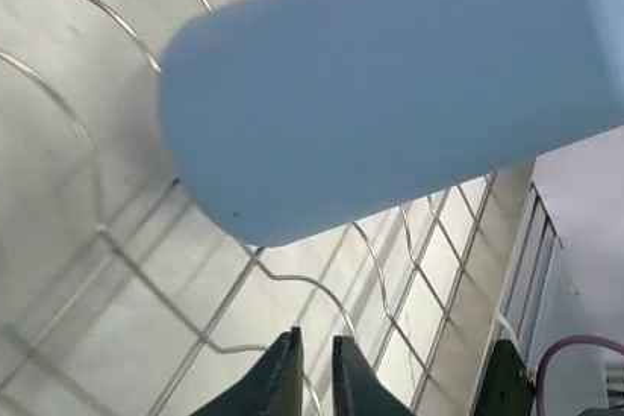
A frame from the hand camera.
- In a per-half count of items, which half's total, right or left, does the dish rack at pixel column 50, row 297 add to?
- left
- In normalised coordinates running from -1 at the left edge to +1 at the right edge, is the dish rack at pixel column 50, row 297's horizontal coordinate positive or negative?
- negative
